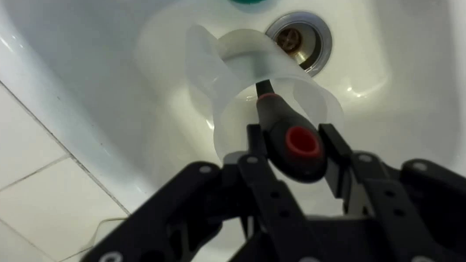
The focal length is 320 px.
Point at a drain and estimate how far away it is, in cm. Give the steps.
Location: (299, 31)
Edges: (282, 16), (328, 59)
Apparent size = √((328 - 282)² + (59 - 16)²) = 63 px
Actual size ≈ 9.8 cm
Depth = focal length · actual size / apparent size = 320 · 9.8 / 63 = 49.8 cm
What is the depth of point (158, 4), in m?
0.433
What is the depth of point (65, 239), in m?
0.355
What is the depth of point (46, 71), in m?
0.275
